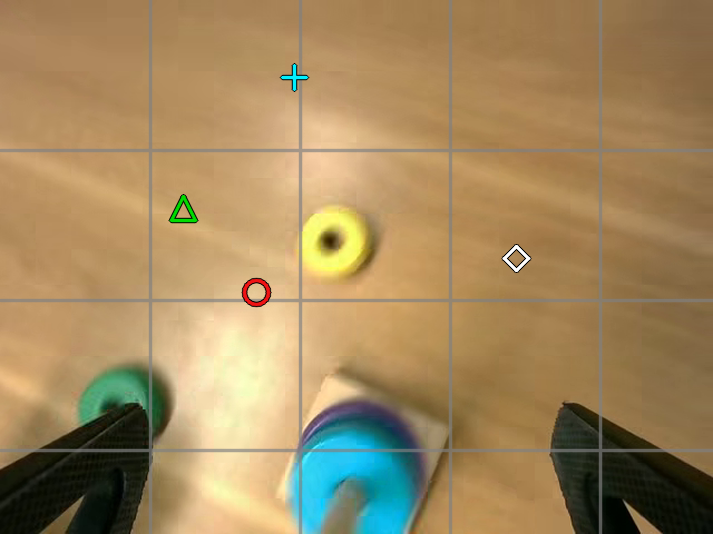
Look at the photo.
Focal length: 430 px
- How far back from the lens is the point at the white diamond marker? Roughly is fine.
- 12 inches
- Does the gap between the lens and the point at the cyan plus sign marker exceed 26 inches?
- nope
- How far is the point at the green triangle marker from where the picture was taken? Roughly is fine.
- 13 inches
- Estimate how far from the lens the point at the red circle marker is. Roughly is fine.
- 12 inches
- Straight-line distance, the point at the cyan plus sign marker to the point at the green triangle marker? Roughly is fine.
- 5 inches
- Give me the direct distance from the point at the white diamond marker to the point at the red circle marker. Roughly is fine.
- 7 inches
